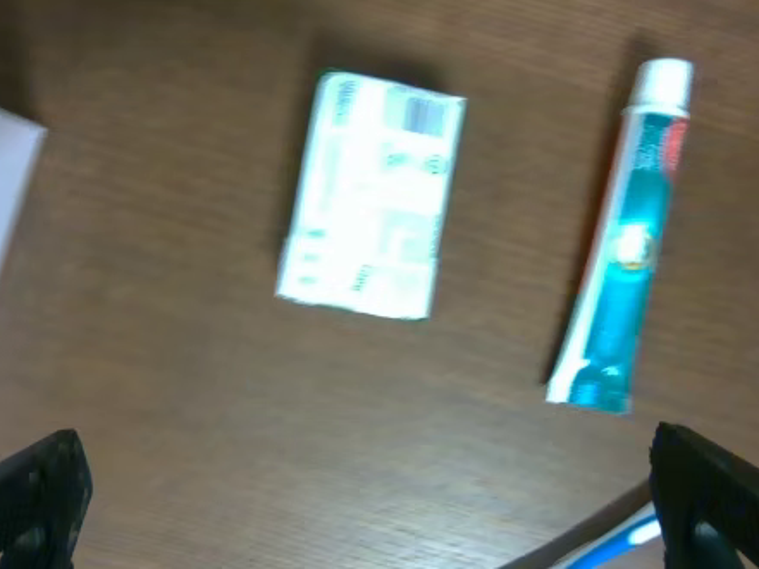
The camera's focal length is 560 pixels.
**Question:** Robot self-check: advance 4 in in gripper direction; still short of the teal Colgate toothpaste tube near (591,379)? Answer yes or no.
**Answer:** Yes.

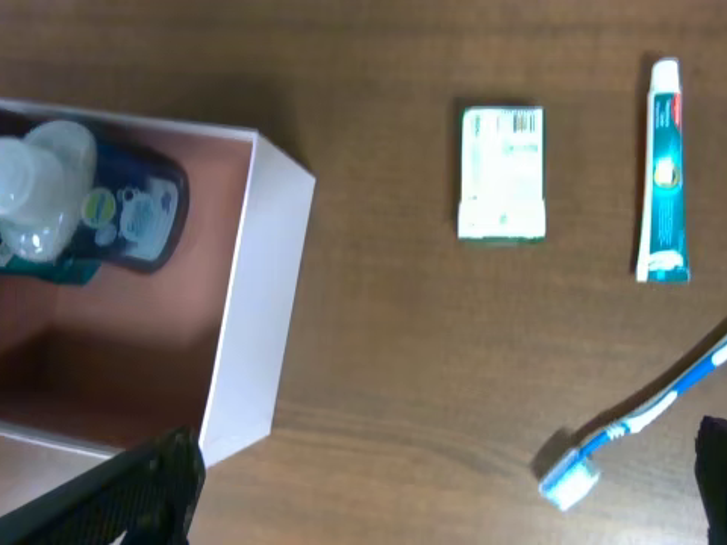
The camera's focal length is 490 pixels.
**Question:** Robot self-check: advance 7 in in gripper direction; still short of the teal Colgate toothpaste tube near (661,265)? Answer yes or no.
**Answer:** Yes.

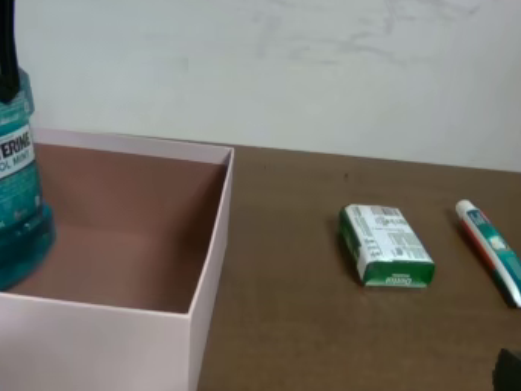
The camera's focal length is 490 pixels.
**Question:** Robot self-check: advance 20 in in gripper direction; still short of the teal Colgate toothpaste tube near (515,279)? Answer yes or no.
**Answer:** No.

